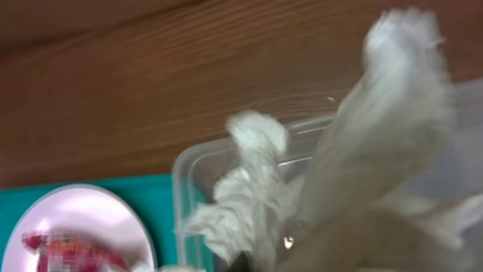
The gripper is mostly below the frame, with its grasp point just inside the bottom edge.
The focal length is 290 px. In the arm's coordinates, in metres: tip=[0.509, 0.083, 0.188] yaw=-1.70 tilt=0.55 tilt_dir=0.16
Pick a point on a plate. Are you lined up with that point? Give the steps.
Plate: pixel (79, 207)
Spot straight below the gripper: (311, 215)
Error right in the picture ≈ -0.261 m
Error up in the picture ≈ 0.002 m
Picture right, in the arm's axes = (cos(yaw), sin(yaw)) = (cos(-1.70), sin(-1.70)) = (-0.129, -0.992)
Picture up, in the arm's axes = (-sin(yaw), cos(yaw)) = (0.992, -0.129)
Move = error right · picture right + error up · picture up = -0.261 · (-0.129, -0.992) + 0.002 · (0.992, -0.129) = (0.036, 0.259) m
New position = tip + move = (0.509, 0.083) + (0.036, 0.259) = (0.545, 0.342) m
Distance to move = √(0.036² + 0.259²) = 0.261 m
Lined up (within 0.02 m)? 0.261 ≥ 0.02, so no
